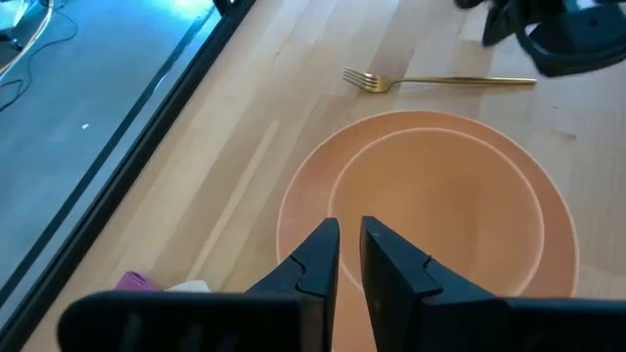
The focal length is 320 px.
Is the gripper going to be short of the gold fork at (x=441, y=80) even after moving 24 inches in the direction it points?
no

Should the end effector go left or right so it's aligned with the gold fork at (x=441, y=80)?
right

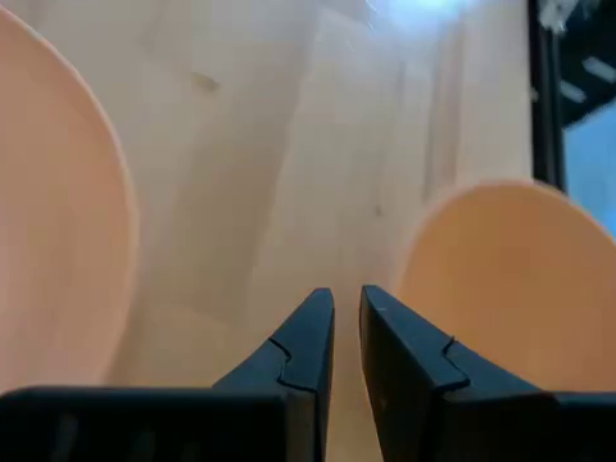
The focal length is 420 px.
Is the gripper going to be short of the bowl at (x=525, y=295) even after moving 6 inches in the direction it points?
no

Should the end effector go left or right so it's aligned with the bowl at (x=525, y=295)?
right

